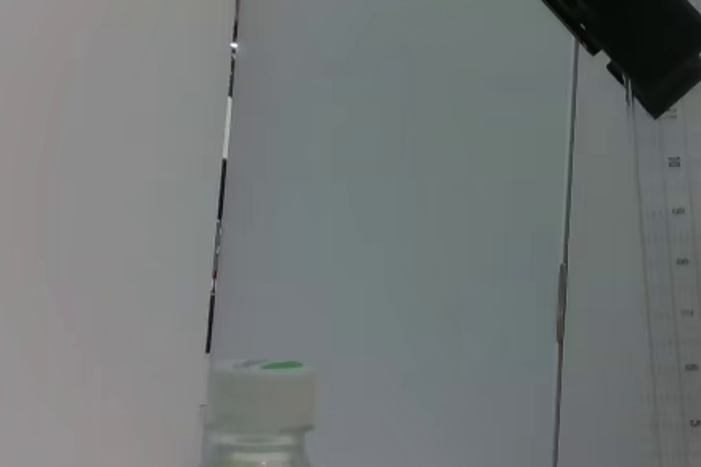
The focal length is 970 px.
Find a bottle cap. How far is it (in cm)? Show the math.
Pixel: (257, 395)
Edges: (209, 397), (313, 397)
Size in the image = 313 - 209 = 104 px
Real size ≈ 3.2 cm
Depth = focal length * real size / size in the image = 970 * 3.2 / 104 = 29.8 cm
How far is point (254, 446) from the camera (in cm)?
29.3
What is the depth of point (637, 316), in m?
0.56
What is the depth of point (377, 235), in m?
0.72
